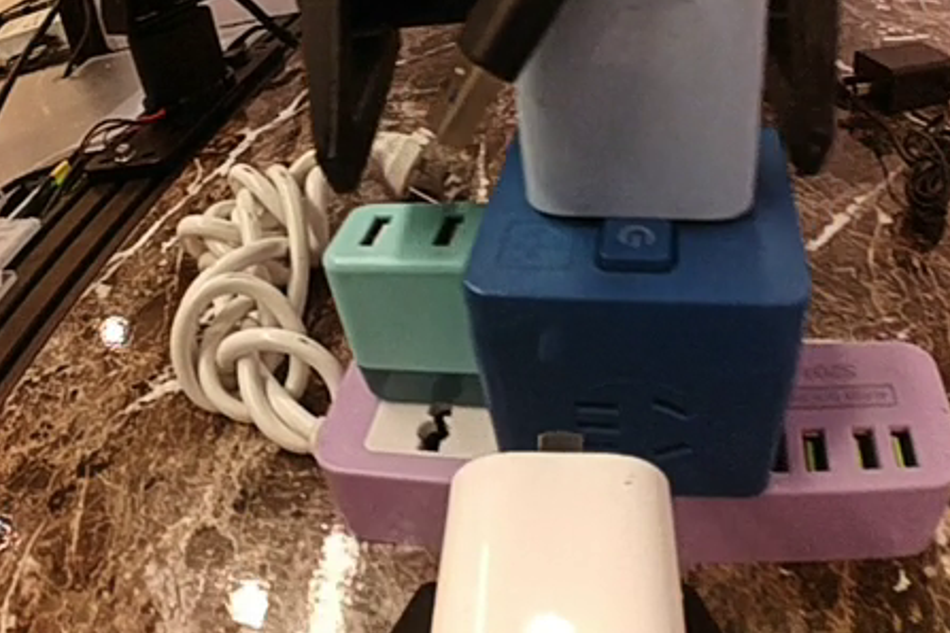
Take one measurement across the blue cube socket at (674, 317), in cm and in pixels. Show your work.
Actual span ≈ 5.6 cm
Opposite edges: (472, 328), (805, 311)
Apparent span = √((805 − 472)² + (328 − 311)²) = 333 px
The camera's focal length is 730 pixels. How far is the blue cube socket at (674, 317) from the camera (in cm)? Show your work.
Distance from the camera = focal length × actual span / apparent span = 730 × 5.6 / 333 = 12.3 cm
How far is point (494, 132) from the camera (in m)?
0.372
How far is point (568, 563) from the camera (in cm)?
6.9
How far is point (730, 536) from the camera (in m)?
0.157
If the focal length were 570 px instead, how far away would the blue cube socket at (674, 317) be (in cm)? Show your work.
Distance from the camera = focal length × actual span / apparent span = 570 × 5.6 / 333 = 9.6 cm
